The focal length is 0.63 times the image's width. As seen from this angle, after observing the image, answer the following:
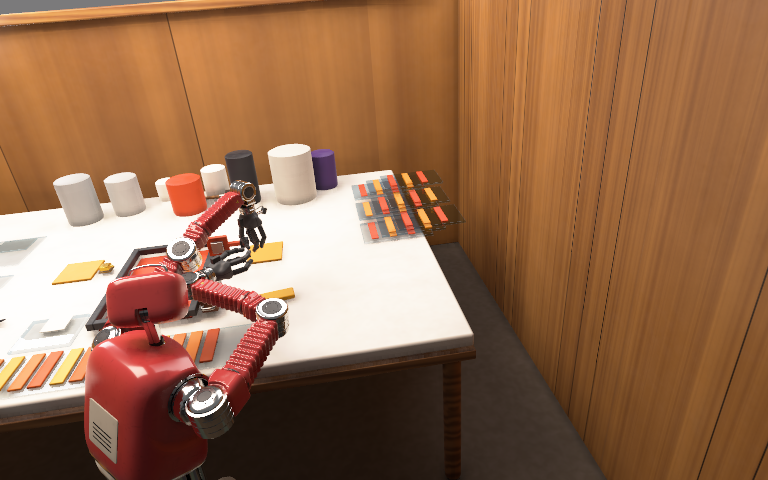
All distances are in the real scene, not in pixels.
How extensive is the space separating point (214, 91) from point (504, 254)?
2.086m

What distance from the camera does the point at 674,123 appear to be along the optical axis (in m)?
1.357

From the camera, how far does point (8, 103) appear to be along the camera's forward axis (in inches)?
118.32

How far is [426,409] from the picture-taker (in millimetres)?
2405

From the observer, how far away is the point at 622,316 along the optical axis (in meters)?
1.735

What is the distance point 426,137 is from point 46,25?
240.6cm

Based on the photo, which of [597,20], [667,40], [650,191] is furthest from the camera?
[597,20]

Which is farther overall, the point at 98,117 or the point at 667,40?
the point at 98,117

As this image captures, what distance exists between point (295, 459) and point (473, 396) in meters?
0.905

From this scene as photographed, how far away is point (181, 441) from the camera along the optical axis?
1298 mm

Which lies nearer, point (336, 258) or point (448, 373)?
point (448, 373)

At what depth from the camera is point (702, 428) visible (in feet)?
4.606

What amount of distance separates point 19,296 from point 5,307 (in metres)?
0.082

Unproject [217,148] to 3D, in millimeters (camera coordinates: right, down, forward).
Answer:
(-1121, -616, 3310)

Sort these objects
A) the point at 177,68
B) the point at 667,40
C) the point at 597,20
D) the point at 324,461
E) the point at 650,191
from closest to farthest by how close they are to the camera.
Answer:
the point at 667,40
the point at 650,191
the point at 597,20
the point at 324,461
the point at 177,68

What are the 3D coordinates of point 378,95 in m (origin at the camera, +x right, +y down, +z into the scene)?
(-0.037, -0.973, 3.310)

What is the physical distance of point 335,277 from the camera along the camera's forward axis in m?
2.104

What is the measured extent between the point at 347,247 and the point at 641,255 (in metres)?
1.257

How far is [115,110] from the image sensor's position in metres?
3.111

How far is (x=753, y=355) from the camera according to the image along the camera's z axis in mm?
1193

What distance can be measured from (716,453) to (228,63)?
121.11 inches

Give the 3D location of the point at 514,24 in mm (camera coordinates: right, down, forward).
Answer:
(615, -1016, 2318)

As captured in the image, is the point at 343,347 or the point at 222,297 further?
the point at 343,347
